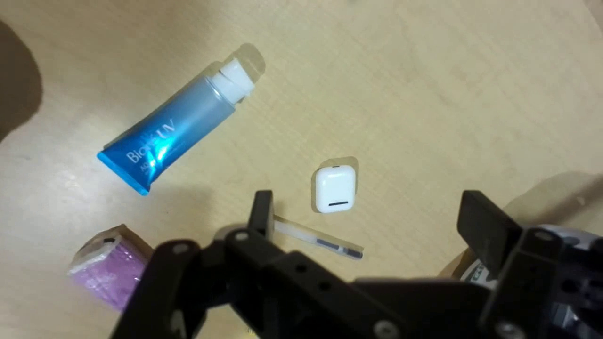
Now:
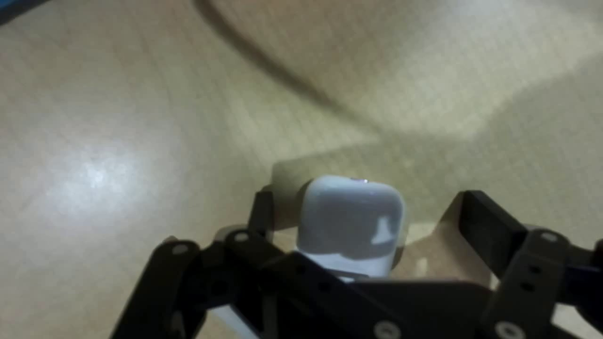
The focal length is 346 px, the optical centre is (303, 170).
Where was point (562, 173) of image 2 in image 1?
[410, 137]
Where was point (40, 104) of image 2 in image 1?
[195, 181]
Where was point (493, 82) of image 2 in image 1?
[374, 114]
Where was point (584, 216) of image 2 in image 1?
[424, 150]
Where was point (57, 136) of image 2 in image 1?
[205, 191]
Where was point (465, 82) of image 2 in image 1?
[364, 117]
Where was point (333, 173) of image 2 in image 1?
[322, 167]
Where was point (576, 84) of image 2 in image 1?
[405, 104]
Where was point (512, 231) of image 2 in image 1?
on the gripper
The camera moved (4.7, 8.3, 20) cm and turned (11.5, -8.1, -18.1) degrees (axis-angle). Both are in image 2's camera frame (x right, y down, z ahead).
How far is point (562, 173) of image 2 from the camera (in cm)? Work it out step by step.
In image 1: (410, 137)
Lens distortion: small
Without the rotation = (410, 137) rotated by (-11.5, 8.1, 18.1) degrees = (461, 251)
Disparity in x = 461 - 562 = -101 px
Pixels from centre = 461 - 303 = 158 px
Depth = (focal length * move right - pixels from centre * move ahead) / disparity = (346 * 4.7 - 158 * 20) / (-101) = (1626.2 - 3160) / (-101) = -1533.8 / (-101) = 15.2 cm
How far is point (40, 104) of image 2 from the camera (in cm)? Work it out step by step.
In image 1: (195, 181)
Lens distortion: small
Without the rotation = (195, 181) rotated by (-11.5, 8.1, 18.1) degrees = (236, 223)
Disparity in x = 236 - 40 = 196 px
Pixels from centre = 236 - 303 = -67 px
Depth = (focal length * move right - pixels from centre * move ahead) / disparity = (346 * 4.7 - (-67) * 20) / 196 = (1626.2 - (-1340)) / 196 = 2966.2 / 196 = 15.1 cm
